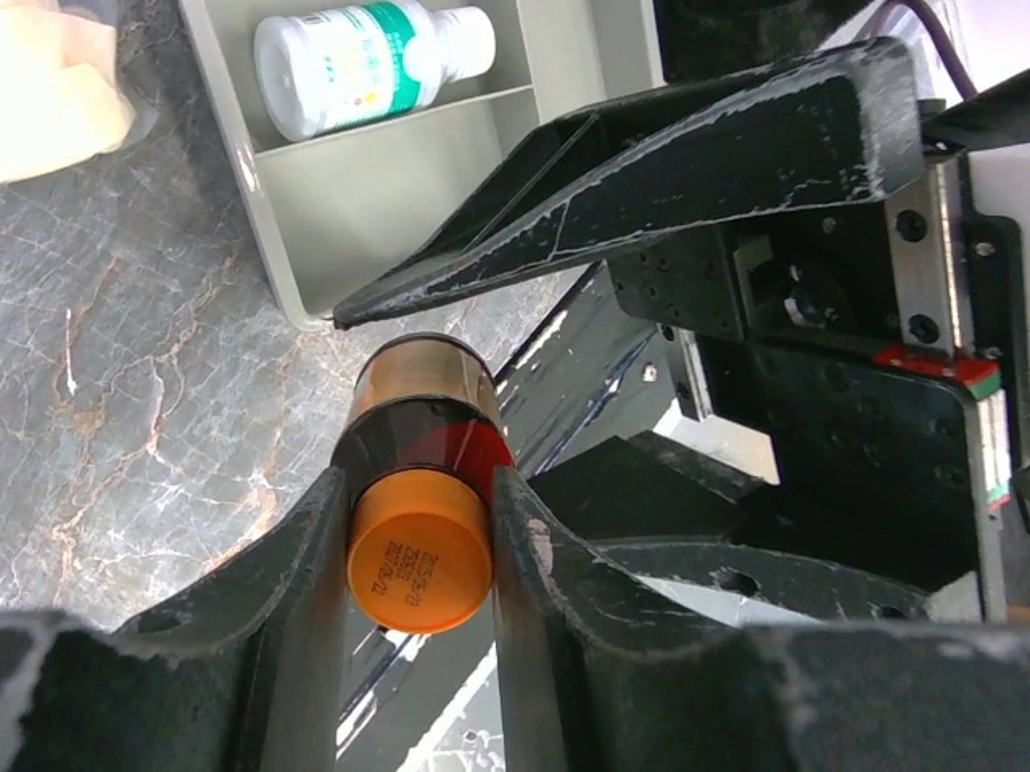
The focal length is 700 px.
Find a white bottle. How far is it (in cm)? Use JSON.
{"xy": [359, 63], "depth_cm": 26.5}
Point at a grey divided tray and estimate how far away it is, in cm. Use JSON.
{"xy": [354, 192], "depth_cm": 32.1}
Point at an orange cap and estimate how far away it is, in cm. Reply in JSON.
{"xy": [420, 563], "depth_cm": 9.0}
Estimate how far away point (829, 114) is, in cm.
10.5
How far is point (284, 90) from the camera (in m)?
0.267
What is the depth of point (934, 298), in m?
0.125
